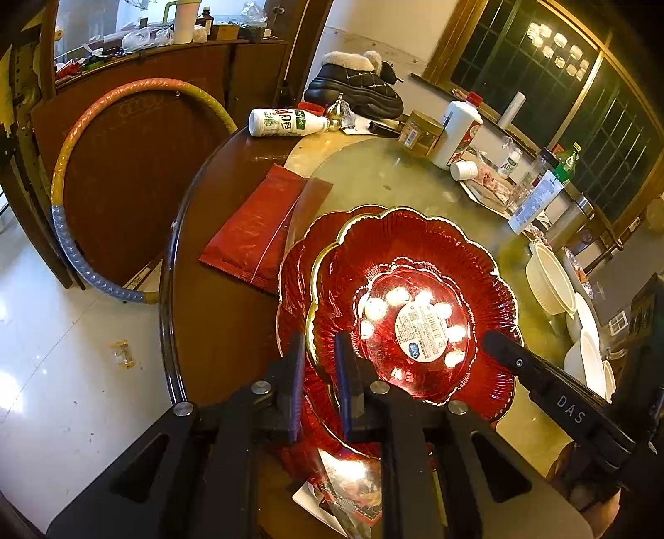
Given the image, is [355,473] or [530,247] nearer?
[355,473]

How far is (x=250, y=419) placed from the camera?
0.208 feet

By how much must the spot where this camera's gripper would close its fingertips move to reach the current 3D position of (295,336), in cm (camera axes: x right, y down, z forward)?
(-1.0, -0.7, -2.1)

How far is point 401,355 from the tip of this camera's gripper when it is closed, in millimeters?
61

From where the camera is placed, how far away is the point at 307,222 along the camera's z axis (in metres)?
0.27

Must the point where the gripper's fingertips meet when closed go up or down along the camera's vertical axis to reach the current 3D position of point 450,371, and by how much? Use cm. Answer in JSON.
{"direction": "down", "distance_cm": 3.5}

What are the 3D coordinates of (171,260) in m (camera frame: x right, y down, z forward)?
(-0.143, -0.011, 0.217)

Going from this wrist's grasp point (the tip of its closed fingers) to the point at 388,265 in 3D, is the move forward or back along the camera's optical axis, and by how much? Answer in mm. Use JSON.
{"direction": "forward", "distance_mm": 42}

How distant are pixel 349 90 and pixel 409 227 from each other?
48.6 cm

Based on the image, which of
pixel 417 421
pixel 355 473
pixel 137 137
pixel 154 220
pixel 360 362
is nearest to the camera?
pixel 417 421

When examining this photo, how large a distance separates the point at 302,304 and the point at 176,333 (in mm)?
120

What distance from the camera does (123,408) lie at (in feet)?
2.00

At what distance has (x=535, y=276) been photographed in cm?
33.5

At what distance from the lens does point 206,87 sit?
81.3 cm

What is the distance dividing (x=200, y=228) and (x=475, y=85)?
1861 mm

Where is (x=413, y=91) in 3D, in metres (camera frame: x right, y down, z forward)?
(0.601, -1.164, 1.262)

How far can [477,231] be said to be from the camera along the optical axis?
1.239 feet

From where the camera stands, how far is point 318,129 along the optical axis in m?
0.41

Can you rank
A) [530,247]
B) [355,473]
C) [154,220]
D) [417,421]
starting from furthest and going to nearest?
1. [154,220]
2. [530,247]
3. [355,473]
4. [417,421]

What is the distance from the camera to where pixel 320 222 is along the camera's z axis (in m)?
0.18

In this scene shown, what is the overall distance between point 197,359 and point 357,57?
0.63 metres

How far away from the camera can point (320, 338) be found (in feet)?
0.41

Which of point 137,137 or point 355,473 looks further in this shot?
point 137,137

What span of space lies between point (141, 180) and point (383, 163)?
2.956 ft

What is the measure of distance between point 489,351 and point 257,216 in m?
0.24

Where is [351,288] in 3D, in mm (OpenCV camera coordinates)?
(20, 10, 157)

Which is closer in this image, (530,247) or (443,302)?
(443,302)
